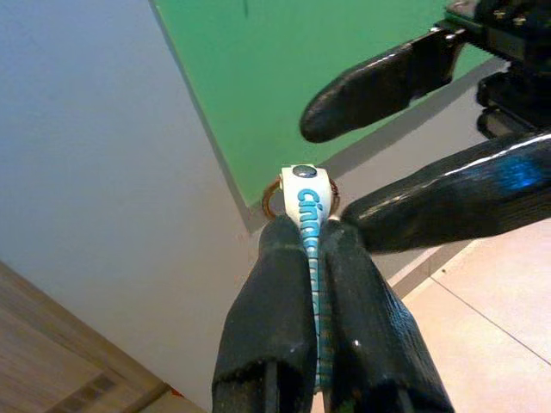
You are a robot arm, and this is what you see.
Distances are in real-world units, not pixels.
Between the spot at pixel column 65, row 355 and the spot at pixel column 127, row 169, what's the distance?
47 centimetres.
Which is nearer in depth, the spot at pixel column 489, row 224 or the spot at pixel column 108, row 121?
The spot at pixel column 489, row 224.
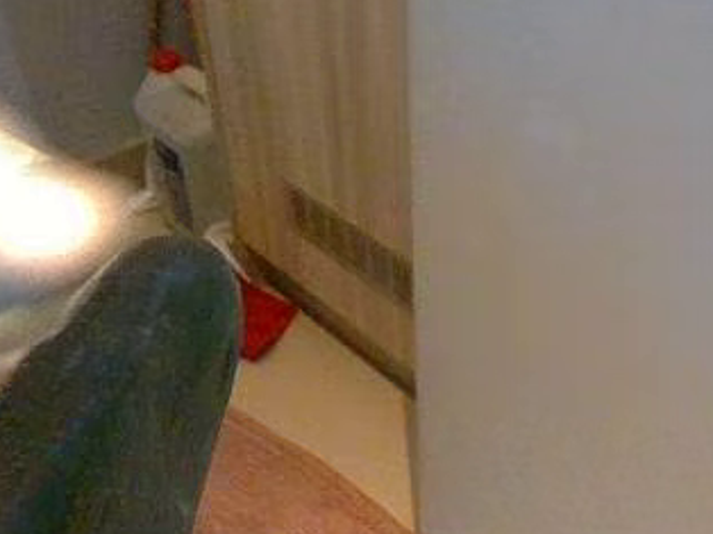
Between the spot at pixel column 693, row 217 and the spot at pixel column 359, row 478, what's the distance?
66 centimetres.
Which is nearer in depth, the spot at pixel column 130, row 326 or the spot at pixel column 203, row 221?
The spot at pixel column 130, row 326.
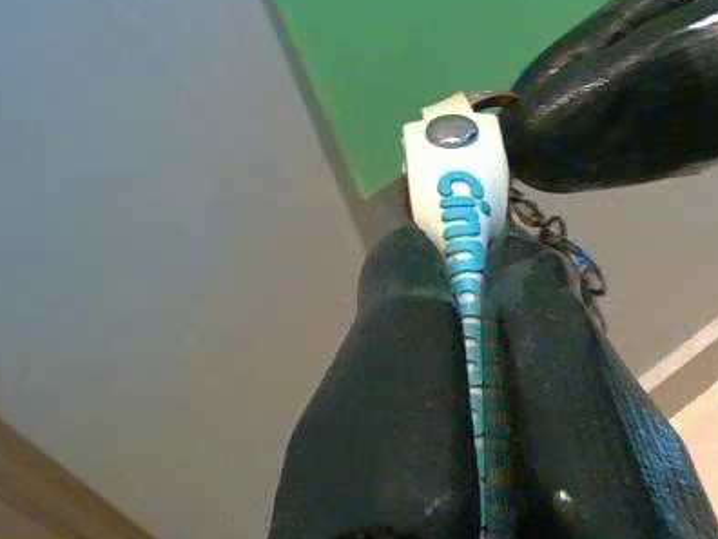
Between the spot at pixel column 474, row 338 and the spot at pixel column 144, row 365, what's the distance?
49 centimetres.
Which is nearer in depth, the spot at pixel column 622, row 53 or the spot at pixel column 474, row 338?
The spot at pixel column 474, row 338.
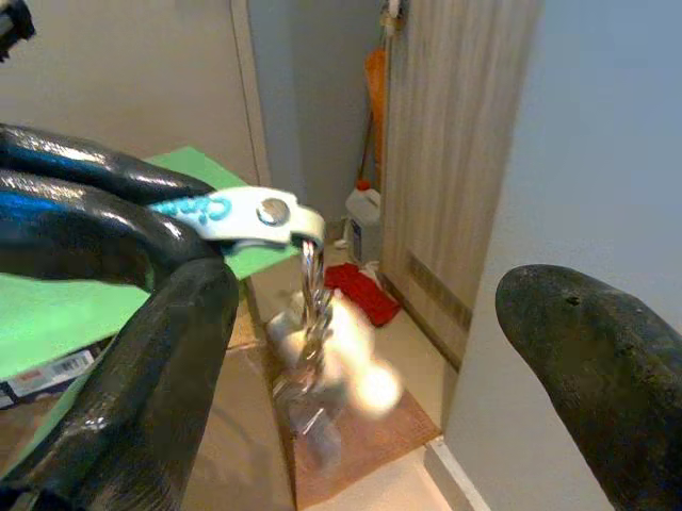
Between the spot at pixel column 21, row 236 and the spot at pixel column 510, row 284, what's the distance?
11 centimetres.
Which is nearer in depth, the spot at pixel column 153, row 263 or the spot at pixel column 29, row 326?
The spot at pixel column 153, row 263.
